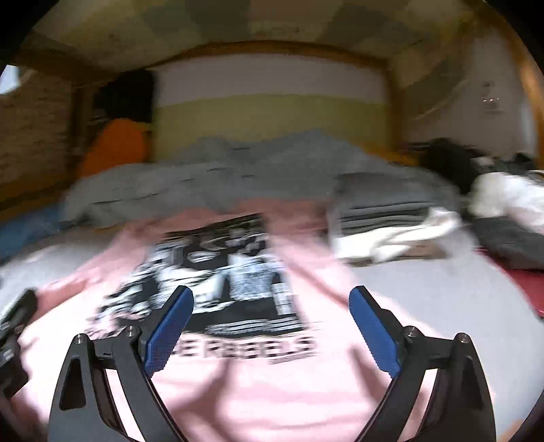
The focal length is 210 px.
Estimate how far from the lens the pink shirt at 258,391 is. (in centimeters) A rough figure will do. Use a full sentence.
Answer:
In camera coordinates, the pink shirt at 258,391 has a depth of 11 centimeters.
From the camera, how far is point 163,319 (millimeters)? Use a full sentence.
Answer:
Along the camera's viewing axis, point 163,319 is 75 millimeters out.
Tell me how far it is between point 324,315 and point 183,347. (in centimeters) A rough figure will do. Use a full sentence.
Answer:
The vector from point 324,315 to point 183,347 has a length of 13 centimeters.
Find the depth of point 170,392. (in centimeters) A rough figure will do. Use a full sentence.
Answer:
Point 170,392 appears at a camera distance of 10 centimeters.
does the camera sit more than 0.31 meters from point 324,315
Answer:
no
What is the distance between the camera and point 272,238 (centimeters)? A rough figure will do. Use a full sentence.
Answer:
Point 272,238 lies at roughly 35 centimeters from the camera.
